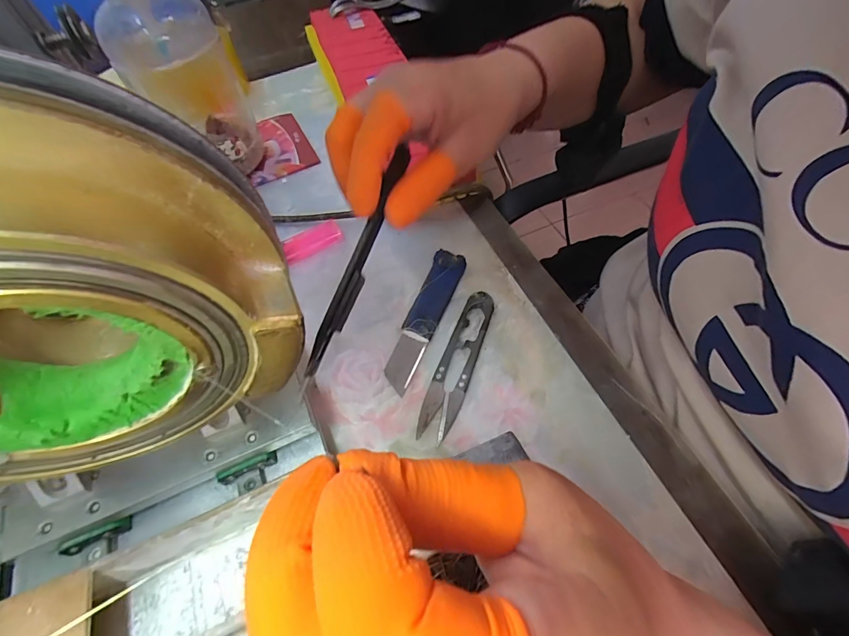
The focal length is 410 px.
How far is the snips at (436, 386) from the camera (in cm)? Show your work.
Edge pixels: (490, 295), (437, 442)
Real span across the view ≈ 9.6 cm
Span in the image = √((490 - 437)² + (442 - 295)²) = 156 px
Depth = focal length · real span / span in the image = 410 · 9.6 / 156 = 25.2 cm
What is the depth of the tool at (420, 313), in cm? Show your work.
Edge pixels: (453, 253), (392, 386)
Real span across the view ≈ 9.8 cm
Span in the image = √((453 - 392)² + (386 - 253)²) = 146 px
Depth = focal length · real span / span in the image = 410 · 9.8 / 146 = 27.5 cm
